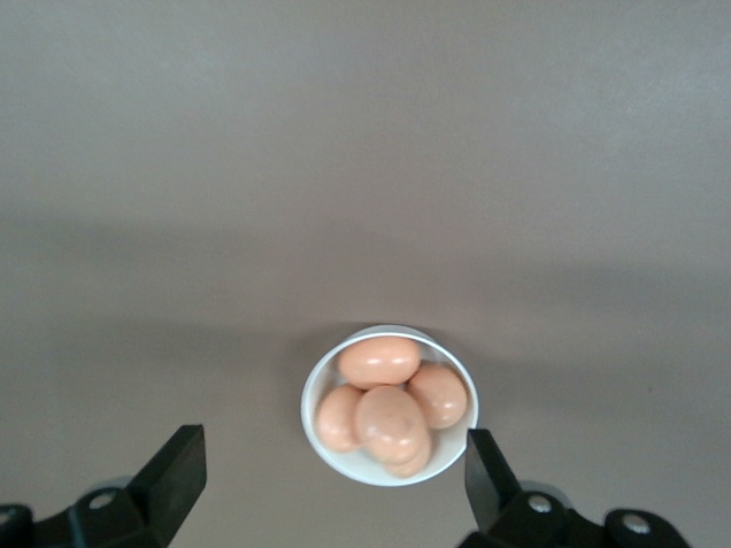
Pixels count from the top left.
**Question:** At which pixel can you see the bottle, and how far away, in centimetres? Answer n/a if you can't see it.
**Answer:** n/a

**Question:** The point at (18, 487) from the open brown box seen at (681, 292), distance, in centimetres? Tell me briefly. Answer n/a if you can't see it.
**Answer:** n/a

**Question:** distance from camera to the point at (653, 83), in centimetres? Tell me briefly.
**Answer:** Around 28.2 cm.

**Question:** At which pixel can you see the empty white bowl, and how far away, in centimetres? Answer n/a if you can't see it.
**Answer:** n/a

